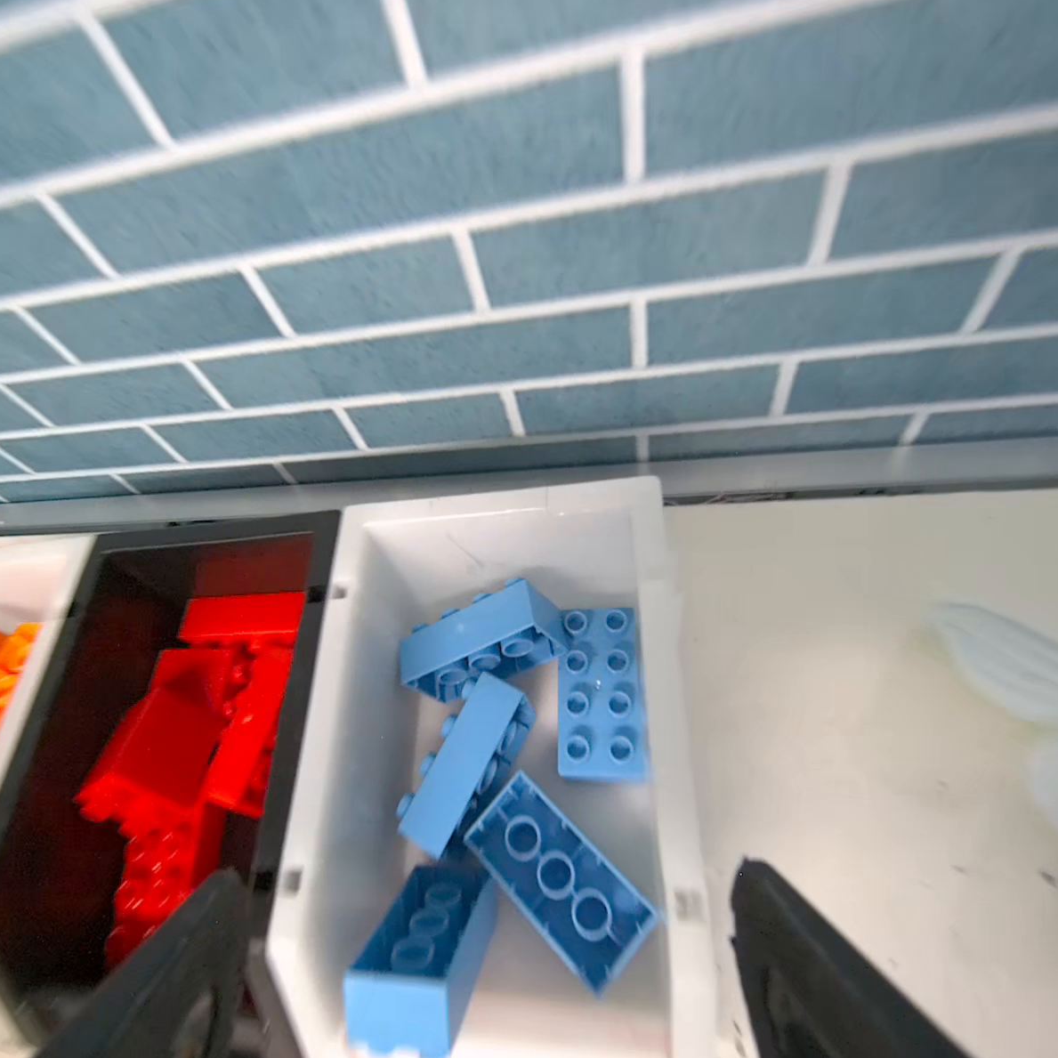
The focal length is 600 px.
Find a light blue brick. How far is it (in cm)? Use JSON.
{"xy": [485, 731], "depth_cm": 23.3}
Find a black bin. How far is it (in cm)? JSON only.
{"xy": [34, 913], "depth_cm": 22.3}
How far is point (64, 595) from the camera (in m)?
0.258
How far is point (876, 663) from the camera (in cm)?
24.5
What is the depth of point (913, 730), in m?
0.231
